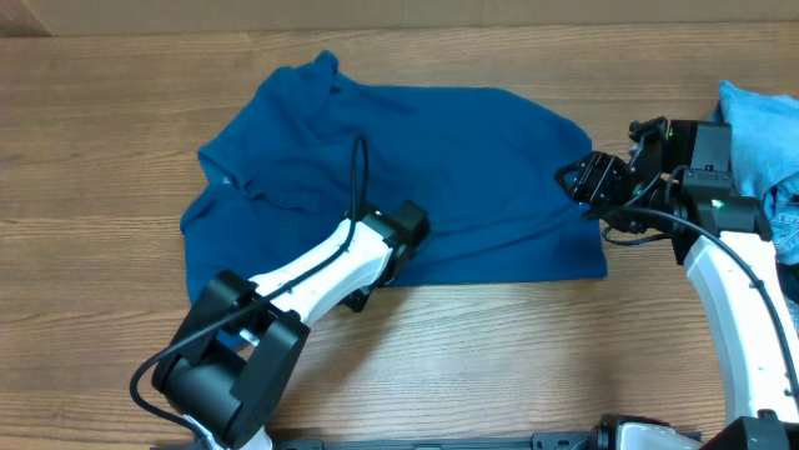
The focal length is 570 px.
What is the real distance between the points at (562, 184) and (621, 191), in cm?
8.8
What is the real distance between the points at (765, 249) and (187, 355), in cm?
50.6
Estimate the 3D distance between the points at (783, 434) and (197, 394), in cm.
43.5
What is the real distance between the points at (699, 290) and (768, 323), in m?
0.07
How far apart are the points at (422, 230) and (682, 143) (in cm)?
32.0
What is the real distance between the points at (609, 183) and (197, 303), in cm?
48.7
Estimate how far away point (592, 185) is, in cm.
70.3
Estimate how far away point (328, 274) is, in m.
0.53
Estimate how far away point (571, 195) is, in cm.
70.8
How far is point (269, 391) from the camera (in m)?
0.45
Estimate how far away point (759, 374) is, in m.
0.43
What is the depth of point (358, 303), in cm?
79.6
